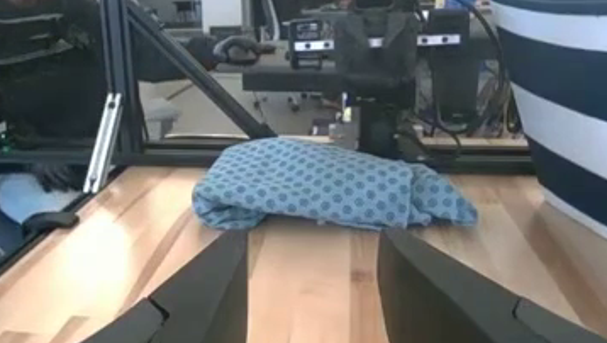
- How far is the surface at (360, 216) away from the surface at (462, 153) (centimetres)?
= 28.1
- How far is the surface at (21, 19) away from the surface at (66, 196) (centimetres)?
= 33.7
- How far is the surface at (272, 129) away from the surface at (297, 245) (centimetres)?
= 24.4
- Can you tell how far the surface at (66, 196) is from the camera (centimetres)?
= 69.9
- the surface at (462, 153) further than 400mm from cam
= yes
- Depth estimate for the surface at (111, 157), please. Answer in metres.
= 0.735
